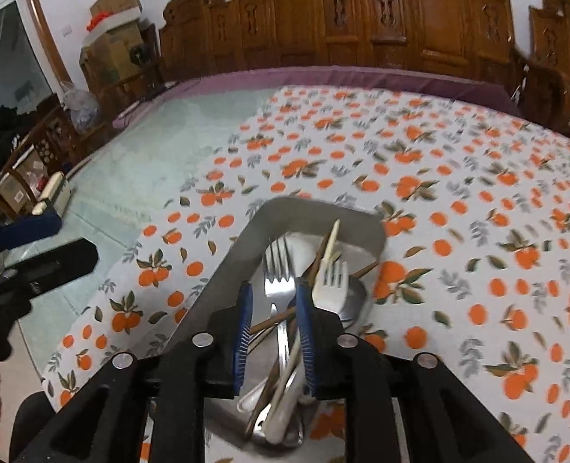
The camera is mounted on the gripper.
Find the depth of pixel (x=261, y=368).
20.1 cm

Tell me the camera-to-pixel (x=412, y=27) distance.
77.1 cm

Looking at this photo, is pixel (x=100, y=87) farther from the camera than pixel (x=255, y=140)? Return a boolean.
True

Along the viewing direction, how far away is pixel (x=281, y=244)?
25.6 cm

